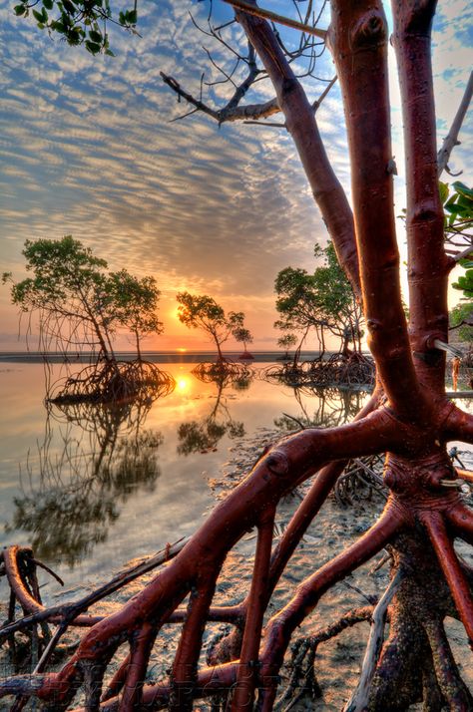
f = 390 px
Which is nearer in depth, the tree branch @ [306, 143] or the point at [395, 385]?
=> point at [395, 385]
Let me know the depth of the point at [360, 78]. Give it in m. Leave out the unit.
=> 1.19
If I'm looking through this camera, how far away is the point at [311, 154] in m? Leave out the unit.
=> 1.59
